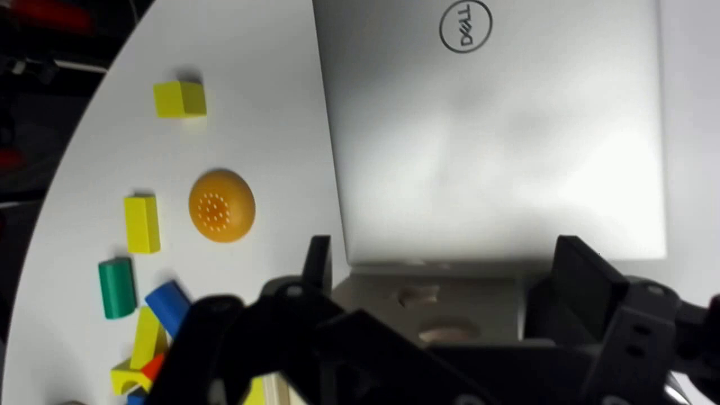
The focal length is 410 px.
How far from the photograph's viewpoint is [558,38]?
267 mm

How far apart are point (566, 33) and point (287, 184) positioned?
0.241 meters

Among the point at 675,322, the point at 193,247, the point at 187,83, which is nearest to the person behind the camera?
the point at 675,322

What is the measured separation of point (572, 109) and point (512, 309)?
136 millimetres

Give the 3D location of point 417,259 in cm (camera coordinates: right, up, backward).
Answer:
(4.3, -4.4, -32.7)

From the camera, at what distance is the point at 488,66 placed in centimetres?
28.4

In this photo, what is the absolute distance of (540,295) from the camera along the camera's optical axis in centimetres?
28.7

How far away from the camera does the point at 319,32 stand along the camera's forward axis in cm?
32.3

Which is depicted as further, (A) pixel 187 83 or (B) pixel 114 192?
(B) pixel 114 192

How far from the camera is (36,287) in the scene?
509mm

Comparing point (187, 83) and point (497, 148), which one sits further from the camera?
point (187, 83)

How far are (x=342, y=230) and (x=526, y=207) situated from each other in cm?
14.6

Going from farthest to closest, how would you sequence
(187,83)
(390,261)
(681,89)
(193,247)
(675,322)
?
(193,247) → (187,83) → (390,261) → (681,89) → (675,322)

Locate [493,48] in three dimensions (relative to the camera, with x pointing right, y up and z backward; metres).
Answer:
(0.088, 0.106, -0.281)

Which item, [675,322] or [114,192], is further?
[114,192]

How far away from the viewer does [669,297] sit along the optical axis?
0.113m

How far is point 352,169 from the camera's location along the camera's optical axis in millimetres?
330

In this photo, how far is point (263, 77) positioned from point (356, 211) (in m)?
0.143

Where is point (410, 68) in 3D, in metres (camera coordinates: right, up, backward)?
(0.035, 0.099, -0.302)

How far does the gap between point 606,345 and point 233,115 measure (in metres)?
0.352

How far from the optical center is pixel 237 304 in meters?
0.108

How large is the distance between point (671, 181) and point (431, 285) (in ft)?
0.567

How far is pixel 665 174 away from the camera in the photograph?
26.4 cm
